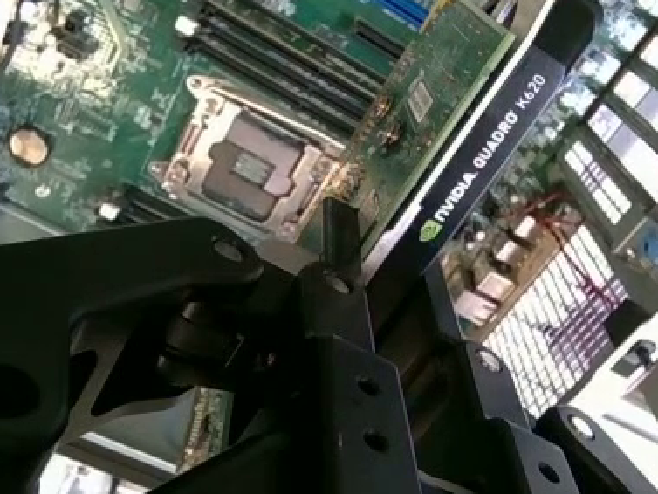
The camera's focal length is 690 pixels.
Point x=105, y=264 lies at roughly 9.3cm from the camera.
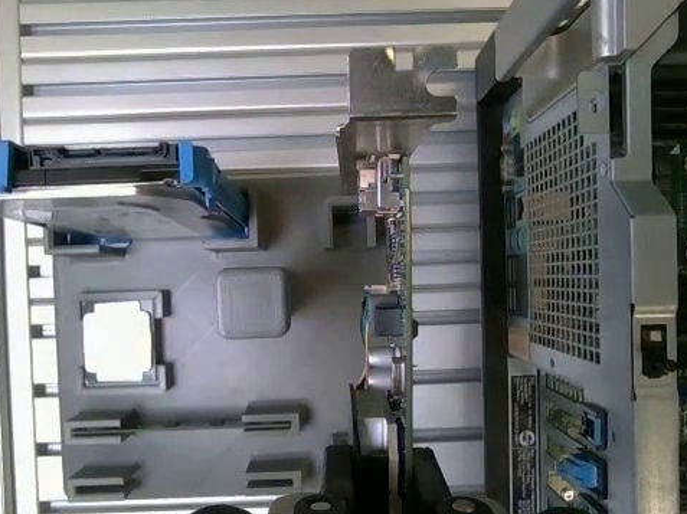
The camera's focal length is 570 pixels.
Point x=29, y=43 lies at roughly 38.0cm from the camera.
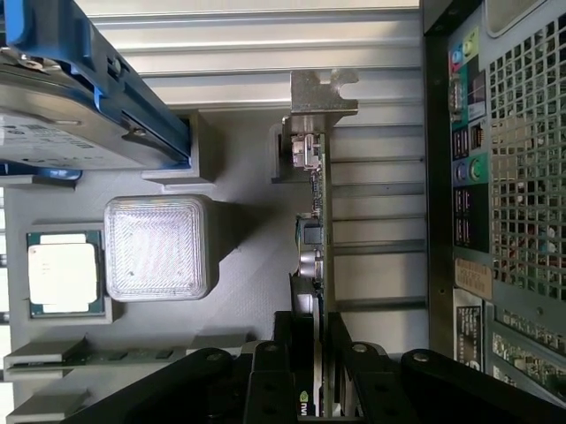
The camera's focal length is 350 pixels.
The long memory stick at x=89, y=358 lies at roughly 21.9cm from the camera.
